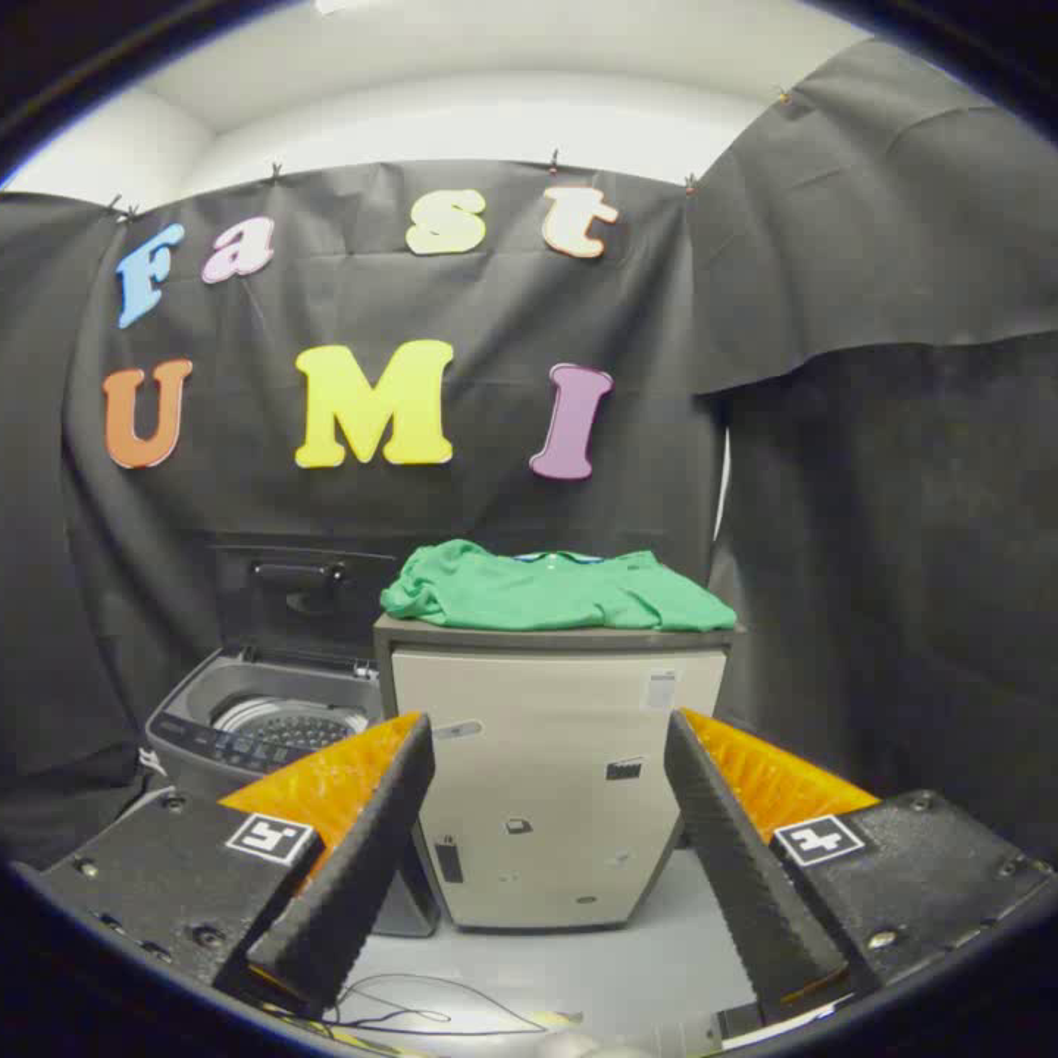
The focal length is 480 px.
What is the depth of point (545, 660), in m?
0.44
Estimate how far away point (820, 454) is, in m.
0.71
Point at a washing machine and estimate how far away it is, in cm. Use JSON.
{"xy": [281, 695], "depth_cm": 67.7}
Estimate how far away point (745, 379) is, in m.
0.82
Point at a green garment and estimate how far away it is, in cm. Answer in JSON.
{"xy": [463, 589], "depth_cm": 51.7}
